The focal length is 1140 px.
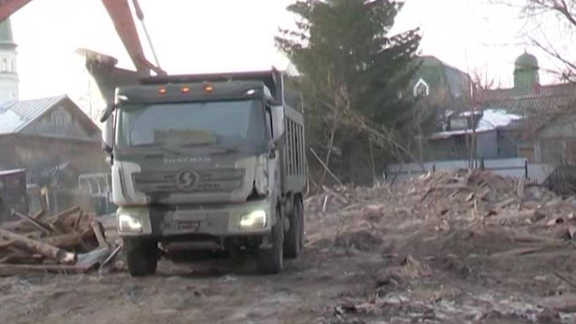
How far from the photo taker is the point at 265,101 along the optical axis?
15.1 meters

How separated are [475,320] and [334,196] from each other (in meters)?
22.4

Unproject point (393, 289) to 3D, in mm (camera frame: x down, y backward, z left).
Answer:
(1608, -14367, -1322)

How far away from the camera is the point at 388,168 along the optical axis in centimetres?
4761

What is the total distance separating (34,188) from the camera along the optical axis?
3812cm

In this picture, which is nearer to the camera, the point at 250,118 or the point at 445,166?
the point at 250,118

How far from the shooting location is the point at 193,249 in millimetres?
15421

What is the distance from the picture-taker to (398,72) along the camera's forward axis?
48.6 metres

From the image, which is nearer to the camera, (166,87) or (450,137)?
(166,87)

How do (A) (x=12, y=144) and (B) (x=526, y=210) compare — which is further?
(A) (x=12, y=144)

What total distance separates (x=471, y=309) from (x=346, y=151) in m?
34.8

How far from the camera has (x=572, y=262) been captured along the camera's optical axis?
17.4m

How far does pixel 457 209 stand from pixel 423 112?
24.1 m

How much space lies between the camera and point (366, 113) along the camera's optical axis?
4691 cm

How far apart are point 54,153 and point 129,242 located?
127 feet

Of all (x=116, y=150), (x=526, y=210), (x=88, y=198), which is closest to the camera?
(x=116, y=150)

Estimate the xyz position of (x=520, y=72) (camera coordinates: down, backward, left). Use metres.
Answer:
(-1.91, -24.70, -4.97)

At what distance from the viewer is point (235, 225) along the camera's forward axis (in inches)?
575

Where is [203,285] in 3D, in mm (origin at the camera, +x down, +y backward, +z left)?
(1586, -14610, 1094)

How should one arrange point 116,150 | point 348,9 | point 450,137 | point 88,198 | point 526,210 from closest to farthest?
point 116,150, point 526,210, point 88,198, point 348,9, point 450,137

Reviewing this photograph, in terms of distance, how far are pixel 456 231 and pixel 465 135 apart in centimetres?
3703

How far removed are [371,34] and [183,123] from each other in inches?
1342

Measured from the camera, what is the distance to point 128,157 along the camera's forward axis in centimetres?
1472
